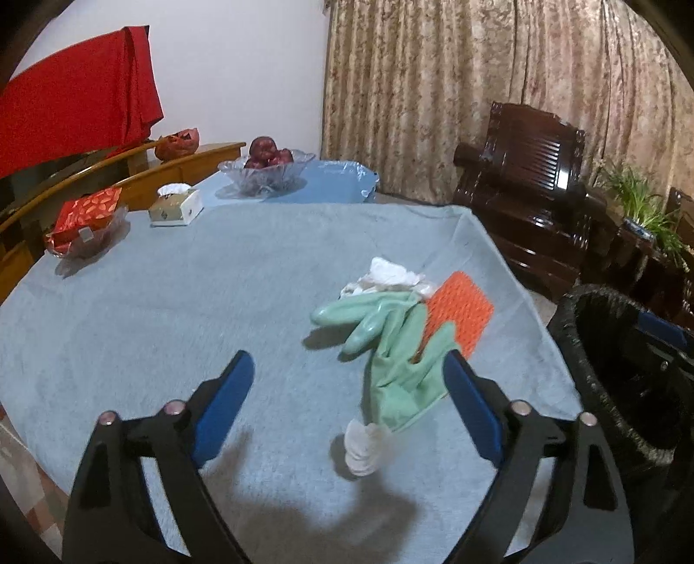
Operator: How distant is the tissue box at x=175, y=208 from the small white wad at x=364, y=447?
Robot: They're about 57.1 cm apart.
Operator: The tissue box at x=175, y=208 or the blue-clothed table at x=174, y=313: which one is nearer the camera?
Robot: It's the blue-clothed table.
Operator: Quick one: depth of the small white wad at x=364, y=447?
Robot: Roughly 15.0 cm from the viewpoint.
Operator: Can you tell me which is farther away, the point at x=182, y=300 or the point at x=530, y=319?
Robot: The point at x=182, y=300, by depth.
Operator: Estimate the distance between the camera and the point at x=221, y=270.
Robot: Its depth is about 36.0 cm.
